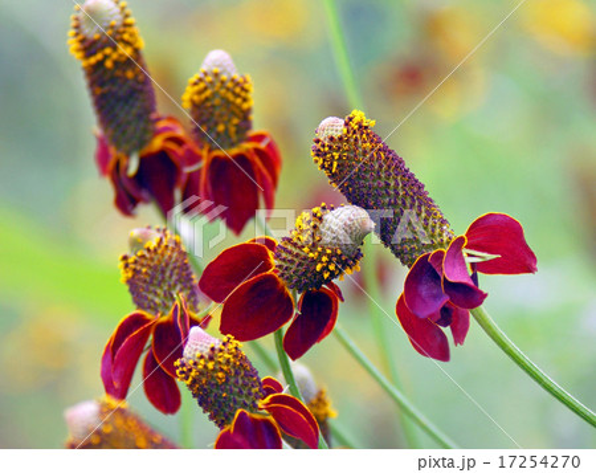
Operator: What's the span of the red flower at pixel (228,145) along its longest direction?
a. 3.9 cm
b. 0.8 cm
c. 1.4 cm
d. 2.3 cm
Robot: a
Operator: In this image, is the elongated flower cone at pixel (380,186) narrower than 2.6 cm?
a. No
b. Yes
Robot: b
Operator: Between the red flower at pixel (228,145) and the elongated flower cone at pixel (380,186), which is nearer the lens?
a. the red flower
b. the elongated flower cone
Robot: b
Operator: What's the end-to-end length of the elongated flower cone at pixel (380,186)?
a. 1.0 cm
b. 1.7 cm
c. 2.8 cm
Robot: c
